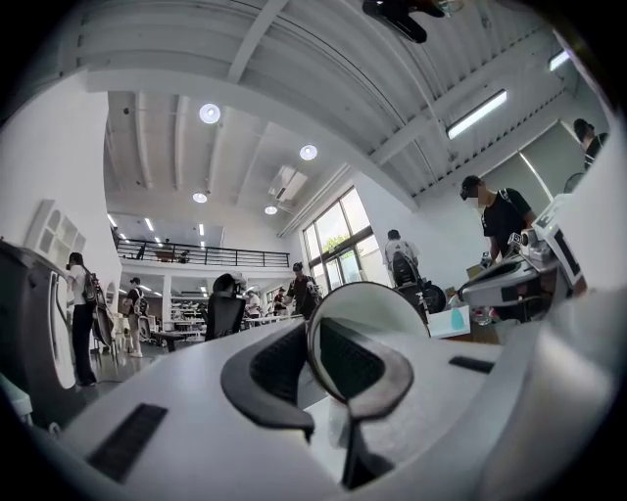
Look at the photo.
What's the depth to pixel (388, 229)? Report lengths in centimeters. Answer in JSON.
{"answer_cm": 382.2}
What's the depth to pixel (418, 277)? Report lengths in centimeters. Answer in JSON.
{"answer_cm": 165.7}
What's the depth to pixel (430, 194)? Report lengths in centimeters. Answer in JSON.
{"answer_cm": 292.3}
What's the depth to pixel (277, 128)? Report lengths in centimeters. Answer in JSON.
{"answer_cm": 395.8}
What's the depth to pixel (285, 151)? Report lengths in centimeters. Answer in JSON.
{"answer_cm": 481.7}
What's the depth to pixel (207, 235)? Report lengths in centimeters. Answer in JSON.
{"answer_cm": 573.0}
